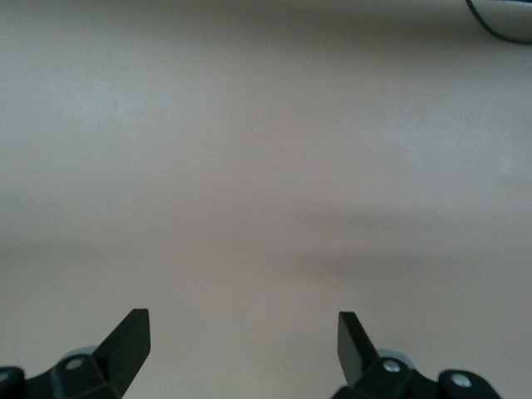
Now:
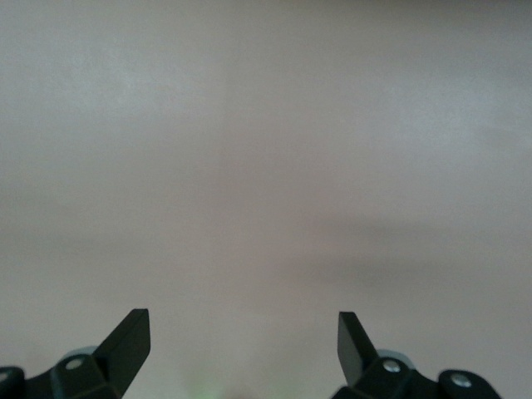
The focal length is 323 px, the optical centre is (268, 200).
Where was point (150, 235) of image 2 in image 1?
[167, 299]
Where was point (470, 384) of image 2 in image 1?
on the gripper
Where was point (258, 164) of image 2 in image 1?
[277, 222]
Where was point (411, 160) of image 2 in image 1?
[432, 211]
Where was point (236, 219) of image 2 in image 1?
[255, 279]
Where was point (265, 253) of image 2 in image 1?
[286, 312]
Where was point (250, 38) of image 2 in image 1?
[265, 98]
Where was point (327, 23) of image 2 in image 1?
[342, 81]
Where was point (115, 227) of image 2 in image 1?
[130, 292]
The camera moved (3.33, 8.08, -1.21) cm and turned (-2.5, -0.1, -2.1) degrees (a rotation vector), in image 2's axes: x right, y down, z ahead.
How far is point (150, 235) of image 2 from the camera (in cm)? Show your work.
Match in image 1: (167, 299)
Lens distortion: small
With the camera's turn undone = (167, 299) rotated by (2.5, 0.1, 2.1) degrees = (166, 280)
Shift in y = 280 - 235 = 45 px
Pixels from centre = 280 - 200 = 80 px
Depth = (focal length * move down - pixels from centre * move ahead) / shift = (323 * 8.08 - 80 * (-1.21)) / 45 = (2609.84 - (-96.8)) / 45 = 2706.64 / 45 = 60.1 cm
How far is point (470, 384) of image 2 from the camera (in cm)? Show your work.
Match in image 1: it moves with the camera, so can't triangulate
Estimated depth ~ 9.2 cm
